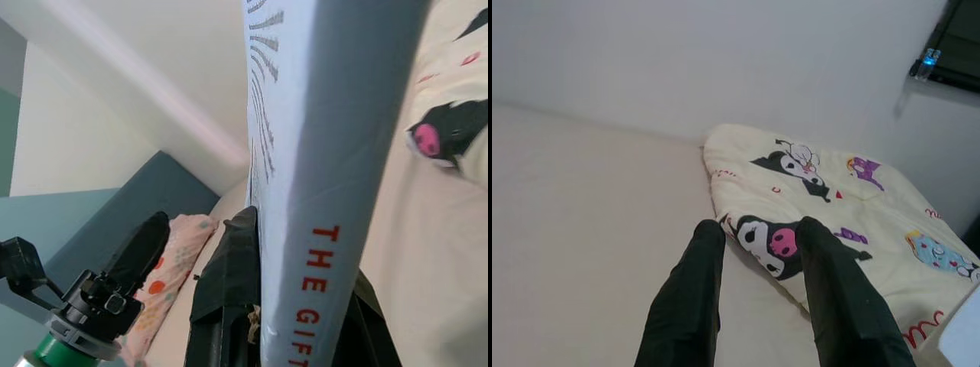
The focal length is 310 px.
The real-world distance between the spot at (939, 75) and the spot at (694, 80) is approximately 27.5 inches.
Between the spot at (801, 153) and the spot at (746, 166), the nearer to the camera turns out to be the spot at (746, 166).
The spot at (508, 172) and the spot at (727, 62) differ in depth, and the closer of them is the spot at (508, 172).
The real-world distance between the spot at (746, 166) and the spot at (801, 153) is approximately 8.2 inches.
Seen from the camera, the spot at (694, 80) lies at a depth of 32.0 inches.
